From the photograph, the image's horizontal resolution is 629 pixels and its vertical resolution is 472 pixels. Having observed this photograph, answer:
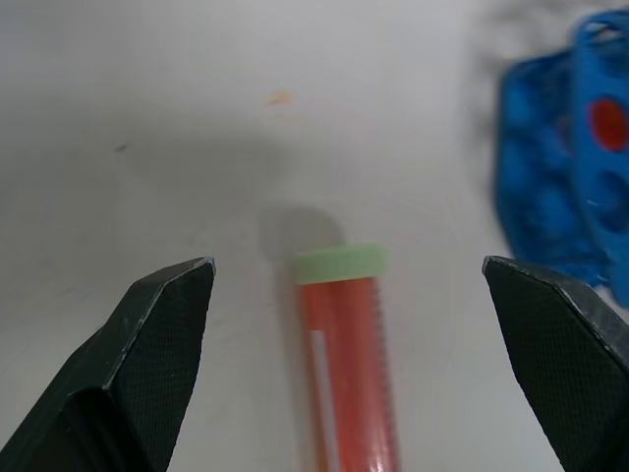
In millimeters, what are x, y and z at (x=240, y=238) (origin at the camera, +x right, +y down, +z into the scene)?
(-30, 0, 155)

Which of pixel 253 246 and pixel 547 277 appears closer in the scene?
pixel 547 277

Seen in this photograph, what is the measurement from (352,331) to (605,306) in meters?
0.09

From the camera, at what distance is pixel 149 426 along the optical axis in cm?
6.4

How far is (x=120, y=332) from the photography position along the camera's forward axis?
0.06m

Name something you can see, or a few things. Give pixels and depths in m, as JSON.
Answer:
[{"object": "tube cap", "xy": [338, 265], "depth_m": 0.149}]

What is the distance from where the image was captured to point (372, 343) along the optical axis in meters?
0.15

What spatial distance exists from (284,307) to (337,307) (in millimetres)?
23

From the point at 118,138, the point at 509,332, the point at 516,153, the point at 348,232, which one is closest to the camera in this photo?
the point at 509,332

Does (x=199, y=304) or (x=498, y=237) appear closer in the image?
(x=199, y=304)

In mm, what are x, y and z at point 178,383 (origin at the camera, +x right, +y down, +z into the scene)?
(-27, 29, 76)

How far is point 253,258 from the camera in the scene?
6.13 inches

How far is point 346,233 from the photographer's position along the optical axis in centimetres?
17.1

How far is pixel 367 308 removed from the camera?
15.4 centimetres

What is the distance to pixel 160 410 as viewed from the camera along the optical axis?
6.8cm

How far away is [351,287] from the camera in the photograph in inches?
5.89

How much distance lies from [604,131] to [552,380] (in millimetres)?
161

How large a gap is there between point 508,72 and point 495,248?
0.10 metres
